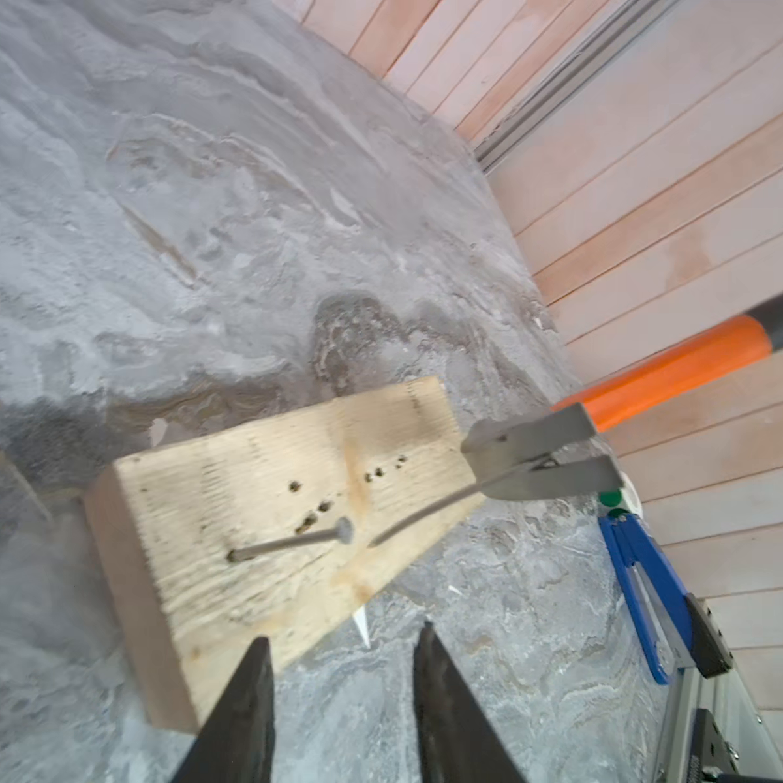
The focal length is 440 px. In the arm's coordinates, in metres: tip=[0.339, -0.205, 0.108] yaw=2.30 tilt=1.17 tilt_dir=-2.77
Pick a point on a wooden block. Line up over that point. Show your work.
Wooden block: pixel (196, 498)
Where the gripper would land: (226, 664)
Offset right in the image ≈ -0.017 m
Offset up in the image ≈ 0.044 m
Image right, in the arm's axes = (cos(yaw), sin(yaw)) = (cos(2.30), sin(2.30)) = (-0.666, 0.746)
Image up, in the arm's axes = (-sin(yaw), cos(yaw)) = (-0.746, -0.666)
Move = offset right × image right + offset up × image up = -0.017 × (-0.666, 0.746) + 0.044 × (-0.746, -0.666) = (-0.022, -0.042) m
Target = tip + move = (0.339, -0.205) + (-0.022, -0.042) = (0.317, -0.247) m
Distance to move = √((-0.022)² + (-0.042)²) = 0.047 m
Already lined up (within 0.02 m)? 0.047 ≥ 0.02, so no
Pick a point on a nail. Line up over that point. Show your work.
Nail: pixel (344, 531)
Where the gripper would land: (226, 664)
Offset right in the image ≈ 0.021 m
Offset up in the image ≈ 0.034 m
Image right, in the arm's axes = (cos(yaw), sin(yaw)) = (cos(2.30), sin(2.30)) = (-0.666, 0.746)
Image up, in the arm's axes = (-sin(yaw), cos(yaw)) = (-0.746, -0.666)
Move = offset right × image right + offset up × image up = 0.021 × (-0.666, 0.746) + 0.034 × (-0.746, -0.666) = (-0.039, -0.007) m
Target = tip + move = (0.339, -0.205) + (-0.039, -0.007) = (0.300, -0.212) m
Distance to move = √((-0.039)² + (-0.007)²) = 0.040 m
Already lined up (within 0.02 m)? 0.040 ≥ 0.02, so no
